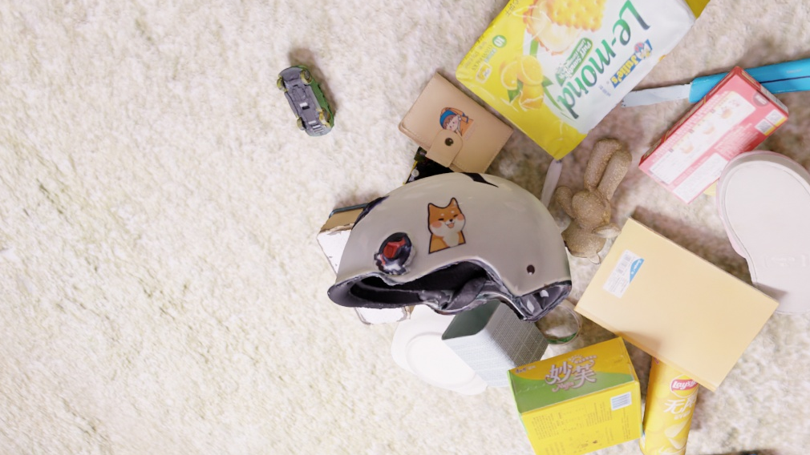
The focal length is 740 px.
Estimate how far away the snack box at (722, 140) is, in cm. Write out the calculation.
Edges: (661, 186), (765, 88)
Physical size ≈ 15.5 cm
Size in the image = √((765 − 661)² + (186 − 88)²) = 143 px
Distance from the camera = focal length × physical size ÷ size in the image = 740 × 15.5 ÷ 143 = 80.2 cm
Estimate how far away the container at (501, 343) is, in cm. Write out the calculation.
Edges: (465, 310), (522, 365)
Physical size ≈ 10.8 cm
Size in the image = √((522 − 465)² + (365 − 310)²) = 79 px
Distance from the camera = focal length × physical size ÷ size in the image = 740 × 10.8 ÷ 79 = 101.2 cm
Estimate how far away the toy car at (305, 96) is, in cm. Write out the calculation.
Edges: (289, 67), (325, 134)
Physical size ≈ 9.3 cm
Size in the image = √((325 − 289)² + (134 − 67)²) = 76 px
Distance from the camera = focal length × physical size ÷ size in the image = 740 × 9.3 ÷ 76 = 90.6 cm
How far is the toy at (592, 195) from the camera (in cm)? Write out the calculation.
Edges: (609, 137), (588, 260)
Physical size ≈ 14.9 cm
Size in the image = √((609 − 588)² + (260 − 137)²) = 125 px
Distance from the camera = focal length × physical size ÷ size in the image = 740 × 14.9 ÷ 125 = 88.2 cm
